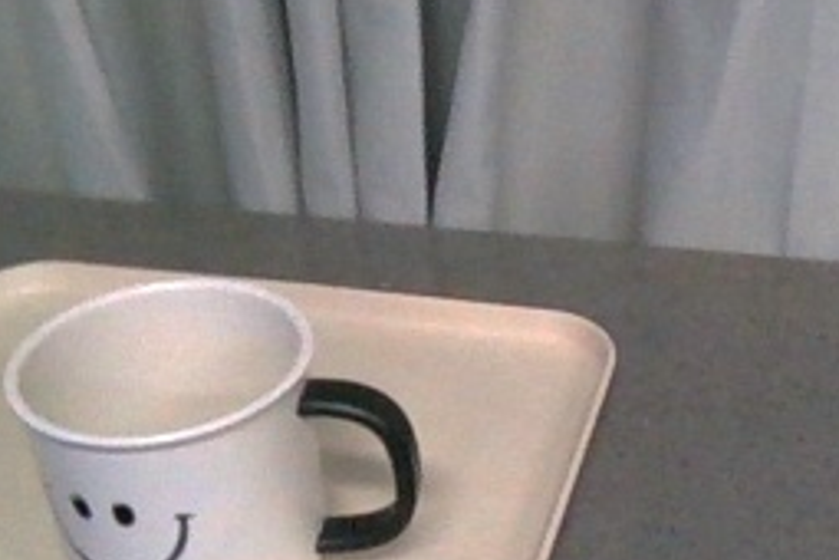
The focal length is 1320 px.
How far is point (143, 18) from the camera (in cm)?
67.5
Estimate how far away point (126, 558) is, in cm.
40.1
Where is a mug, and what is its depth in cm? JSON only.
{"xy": [159, 400], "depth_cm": 46.3}
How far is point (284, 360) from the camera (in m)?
0.434
